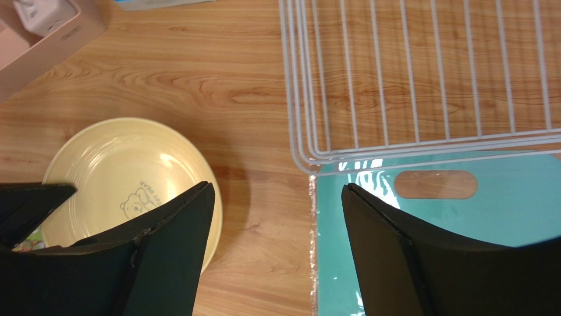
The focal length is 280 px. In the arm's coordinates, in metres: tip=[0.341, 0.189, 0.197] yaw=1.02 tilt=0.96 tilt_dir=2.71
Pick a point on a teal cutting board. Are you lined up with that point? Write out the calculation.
Teal cutting board: at (474, 210)
Where the gripper would land if it went straight down: (303, 182)
Gap right in the image ≈ 0.180 m
Gap up in the image ≈ -0.031 m
Image right, in the arm's axes = (cos(yaw), sin(yaw)) = (cos(1.02), sin(1.02)) = (0.523, 0.852)
Image up, in the arm's axes = (-sin(yaw), cos(yaw)) = (-0.852, 0.523)
Move = gap right × image right + gap up × image up = 0.180 × (0.523, 0.852) + (-0.031) × (-0.852, 0.523) = (0.121, 0.137) m
Target = tip + move = (0.341, 0.189) + (0.121, 0.137) = (0.462, 0.326) m
Length of the move = √(0.121² + 0.137²) = 0.183 m
Lined up (within 0.02 m)? 0.183 ≥ 0.02, so no
